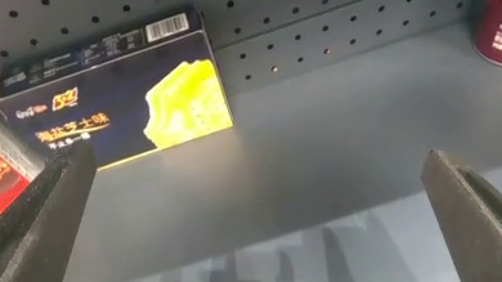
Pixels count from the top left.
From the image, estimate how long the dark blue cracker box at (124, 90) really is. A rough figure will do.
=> 6 inches.
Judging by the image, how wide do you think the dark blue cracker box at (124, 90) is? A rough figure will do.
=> 4 inches.
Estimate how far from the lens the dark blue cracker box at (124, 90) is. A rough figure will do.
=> 12 inches.
